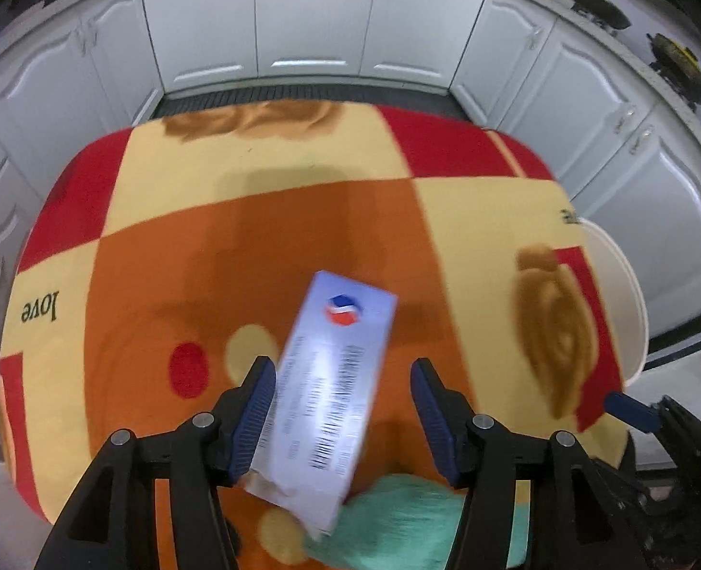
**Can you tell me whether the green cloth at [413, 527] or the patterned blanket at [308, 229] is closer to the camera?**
the green cloth

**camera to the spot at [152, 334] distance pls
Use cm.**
15 centimetres

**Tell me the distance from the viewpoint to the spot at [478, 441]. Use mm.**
69 millimetres

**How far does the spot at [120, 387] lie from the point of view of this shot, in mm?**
134 millimetres

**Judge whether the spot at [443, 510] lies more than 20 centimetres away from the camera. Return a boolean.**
false

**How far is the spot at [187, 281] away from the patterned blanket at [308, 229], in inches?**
3 inches

